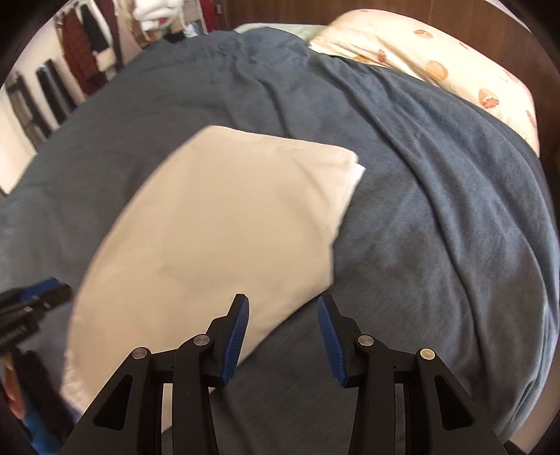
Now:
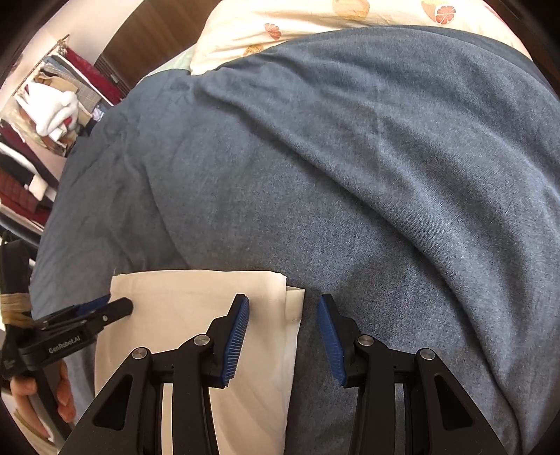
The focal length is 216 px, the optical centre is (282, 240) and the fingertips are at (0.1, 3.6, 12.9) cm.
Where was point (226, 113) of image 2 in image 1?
[334, 87]
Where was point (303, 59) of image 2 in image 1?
[393, 85]
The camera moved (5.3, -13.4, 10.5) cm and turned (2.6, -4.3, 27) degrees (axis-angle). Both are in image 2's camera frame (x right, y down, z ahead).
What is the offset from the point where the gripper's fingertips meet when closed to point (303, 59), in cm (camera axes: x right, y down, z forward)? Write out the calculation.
Match in image 1: (393, 85)
Lens distortion: too large to triangulate
Depth ≈ 18.3 cm
Right of the camera ≈ 2.4 cm
Down from the camera ≈ -21.0 cm
Offset = (right, down, depth) - fingertips = (2.4, -21.0, 18.3) - (0.1, 3.6, 12.9) = (2.3, -24.6, 5.4) cm
If I closed now, would that point be between the fingertips? no
